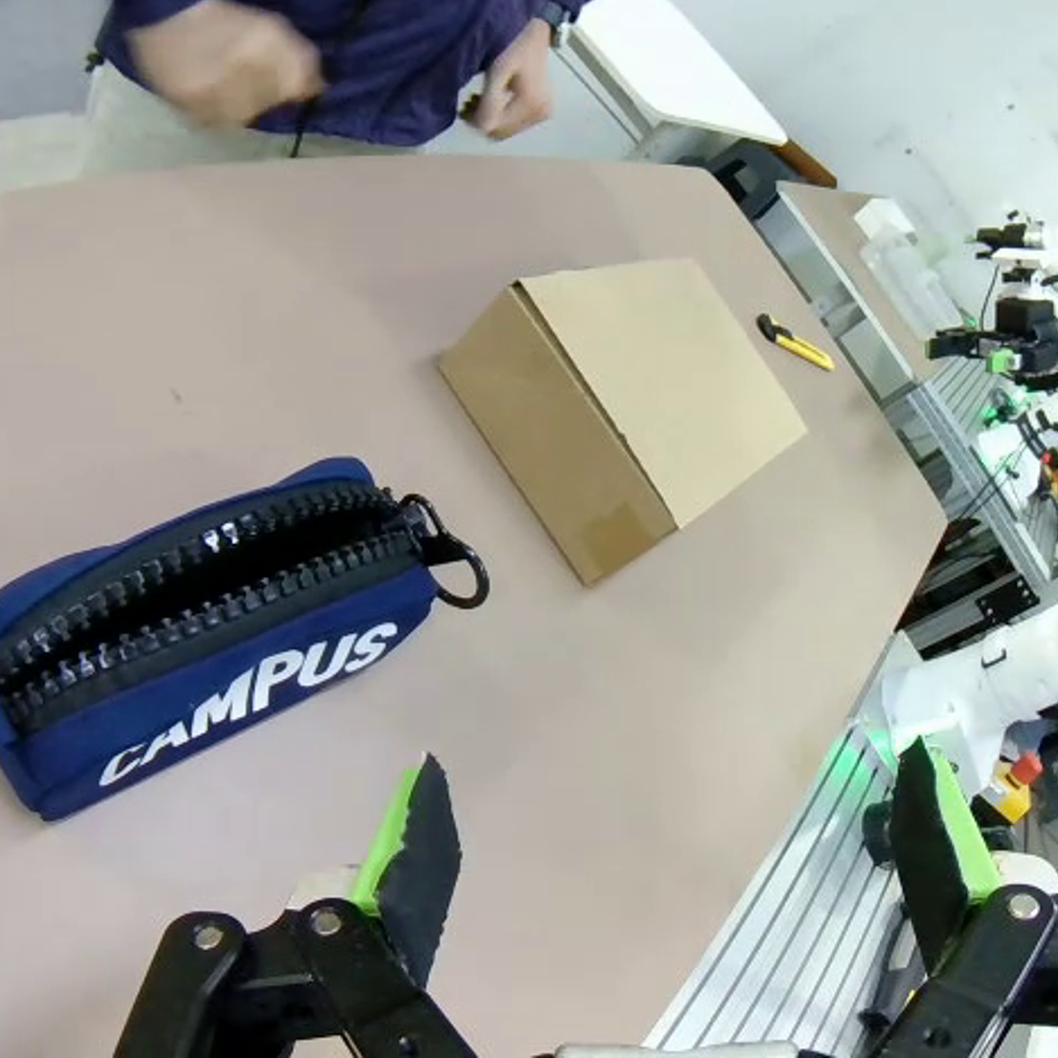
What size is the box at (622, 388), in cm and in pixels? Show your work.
Physical size ≈ 18.3 cm
Edge pixels: (546, 275), (705, 511)
Apparent size = √((705 − 546)² + (511 − 275)²) = 285 px
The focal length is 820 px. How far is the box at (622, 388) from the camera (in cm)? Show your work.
Distance = focal length × physical size ÷ apparent size = 820 × 18.3 ÷ 285 = 52.7 cm
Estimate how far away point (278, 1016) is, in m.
0.088
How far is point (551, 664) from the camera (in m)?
0.484
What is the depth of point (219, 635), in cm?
25.3
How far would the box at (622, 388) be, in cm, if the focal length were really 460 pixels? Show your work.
Distance = focal length × physical size ÷ apparent size = 460 × 18.3 ÷ 285 = 29.5 cm
